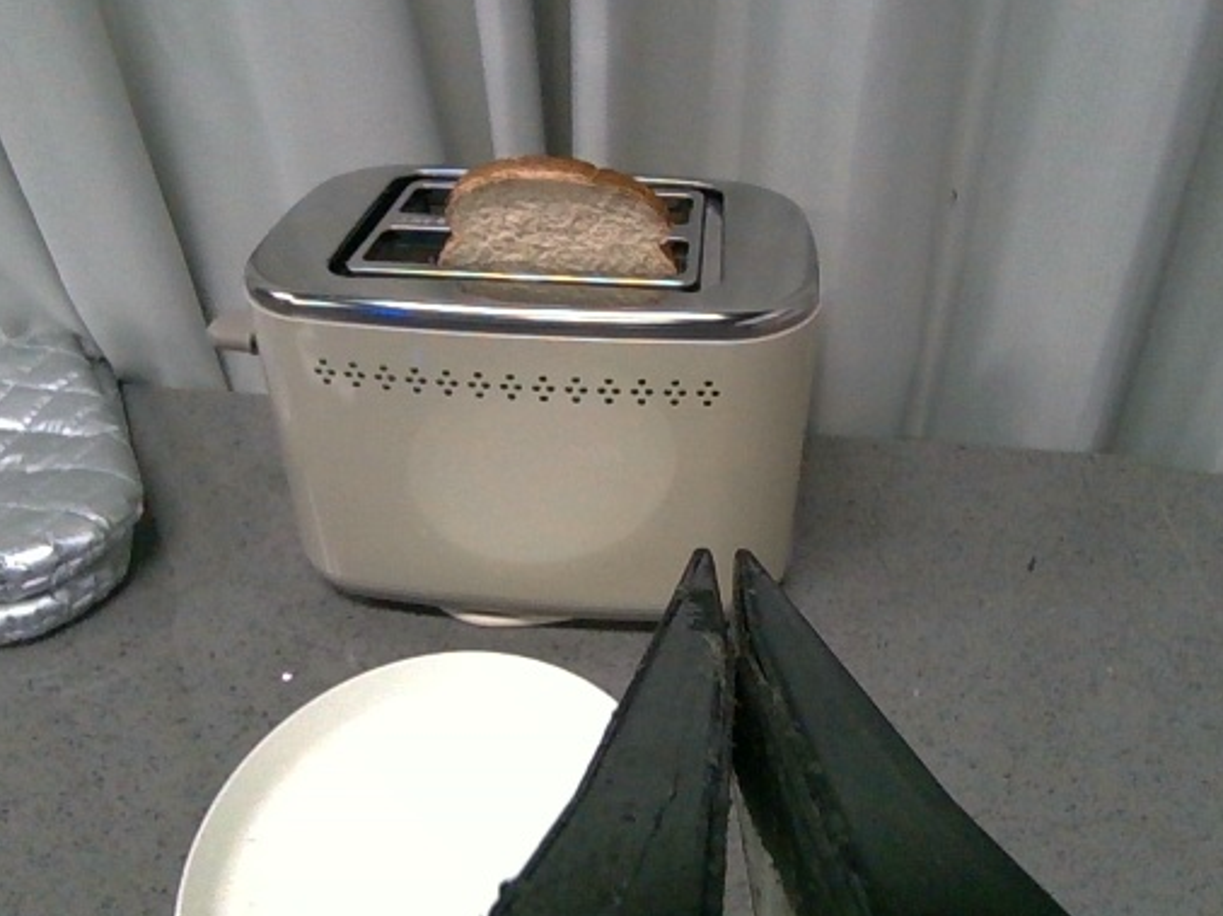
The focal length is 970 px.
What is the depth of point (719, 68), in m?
0.558
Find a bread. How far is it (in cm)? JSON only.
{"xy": [537, 213], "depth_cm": 39.2}
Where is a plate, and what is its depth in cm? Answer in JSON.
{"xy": [409, 789], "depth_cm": 39.9}
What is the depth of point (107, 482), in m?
0.506
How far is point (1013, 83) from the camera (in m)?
0.532
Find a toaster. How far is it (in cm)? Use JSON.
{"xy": [511, 445], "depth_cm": 41.3}
